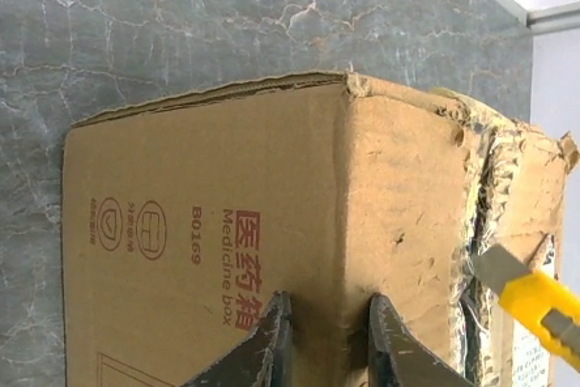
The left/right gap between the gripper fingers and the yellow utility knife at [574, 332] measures 8.8 centimetres right.
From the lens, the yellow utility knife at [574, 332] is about 18.6 centimetres away.
